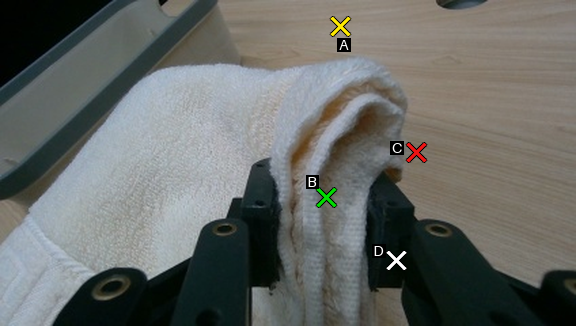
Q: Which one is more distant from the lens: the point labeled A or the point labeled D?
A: The point labeled A.
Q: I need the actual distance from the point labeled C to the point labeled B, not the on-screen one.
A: It comes to 14.2 cm.
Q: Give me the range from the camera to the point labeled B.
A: 8.1 cm.
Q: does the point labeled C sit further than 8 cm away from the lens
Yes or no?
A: Yes.
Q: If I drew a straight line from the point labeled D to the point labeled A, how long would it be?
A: That's roughly 30.5 cm.
